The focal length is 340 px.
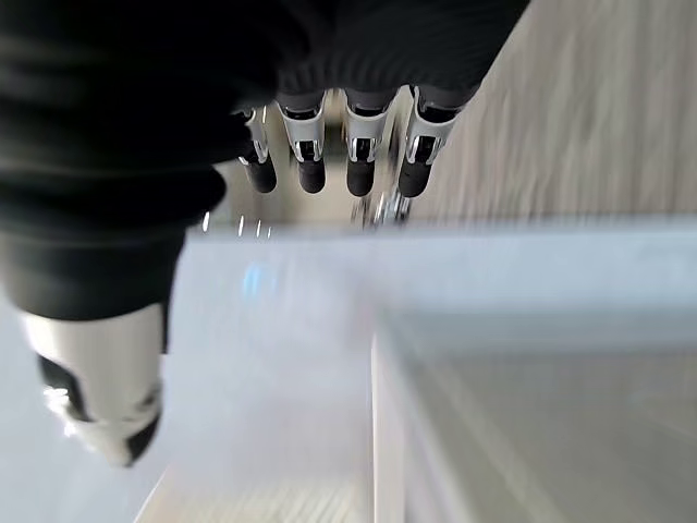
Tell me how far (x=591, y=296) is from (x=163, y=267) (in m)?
0.63

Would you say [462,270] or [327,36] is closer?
[327,36]

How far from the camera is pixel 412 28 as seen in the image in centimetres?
6.5

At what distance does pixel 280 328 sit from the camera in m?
0.53

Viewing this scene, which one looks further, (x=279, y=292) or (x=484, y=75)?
(x=279, y=292)

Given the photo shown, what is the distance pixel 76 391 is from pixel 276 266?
0.47m

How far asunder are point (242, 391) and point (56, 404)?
512mm

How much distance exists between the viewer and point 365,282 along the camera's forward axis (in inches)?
20.24

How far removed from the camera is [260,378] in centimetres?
54.1

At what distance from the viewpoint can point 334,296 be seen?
52.0 centimetres

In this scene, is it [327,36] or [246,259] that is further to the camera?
[246,259]

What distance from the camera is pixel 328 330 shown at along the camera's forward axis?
52.5cm

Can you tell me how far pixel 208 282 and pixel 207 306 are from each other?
3.8cm

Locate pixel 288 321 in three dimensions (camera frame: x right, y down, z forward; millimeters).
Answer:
(-67, 68, 530)

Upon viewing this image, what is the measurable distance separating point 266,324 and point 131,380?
0.48m

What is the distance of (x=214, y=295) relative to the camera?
540 millimetres

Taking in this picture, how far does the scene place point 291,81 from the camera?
0.07 metres

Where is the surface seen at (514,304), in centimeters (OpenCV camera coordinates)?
(27.3, 4.0, 51.4)

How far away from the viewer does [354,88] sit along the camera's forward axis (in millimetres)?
81

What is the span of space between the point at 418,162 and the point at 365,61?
0.248 ft

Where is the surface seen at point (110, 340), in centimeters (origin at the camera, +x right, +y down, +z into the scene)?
(-3.8, 1.1, 6.0)
